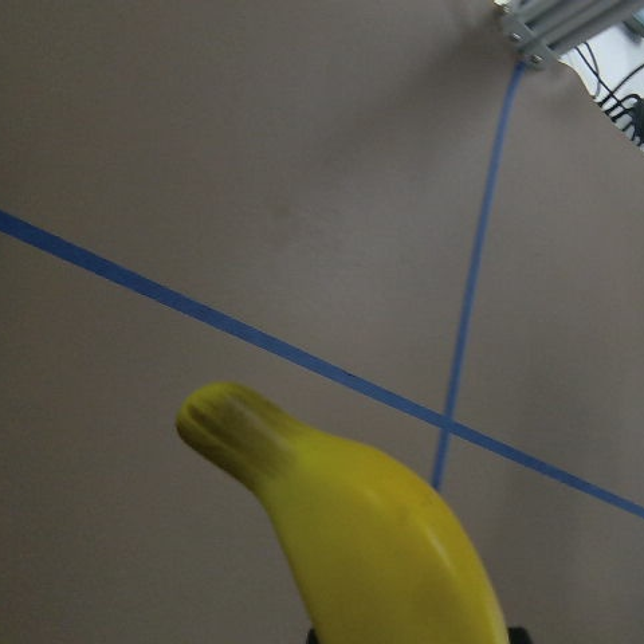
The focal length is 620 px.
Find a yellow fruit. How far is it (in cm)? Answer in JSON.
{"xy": [384, 562], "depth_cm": 12.2}
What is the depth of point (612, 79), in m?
0.898
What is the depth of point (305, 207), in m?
0.428
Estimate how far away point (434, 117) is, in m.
0.516
